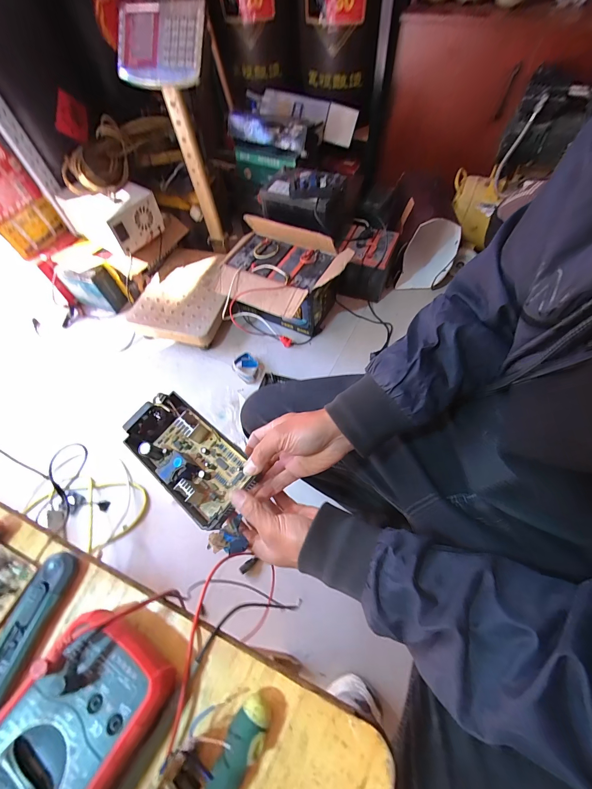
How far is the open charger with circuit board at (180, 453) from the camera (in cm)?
41.1
